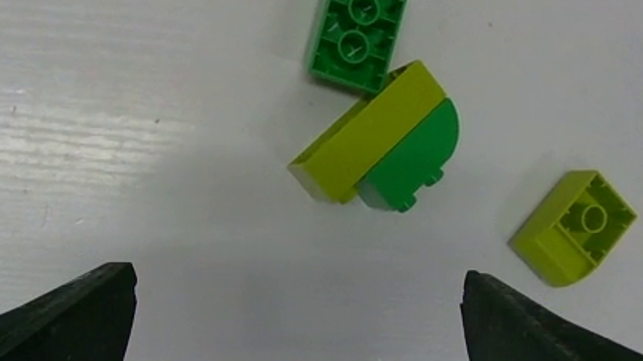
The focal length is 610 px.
[request] Does the small bright green plastic brick at x=582, y=219 appear to the left or to the right of the green curved brick at x=414, y=165 in the frame?
[reply] right
[request] Is the small bright green plastic brick at x=582, y=219 less broad than 0.023 metres?
[reply] no
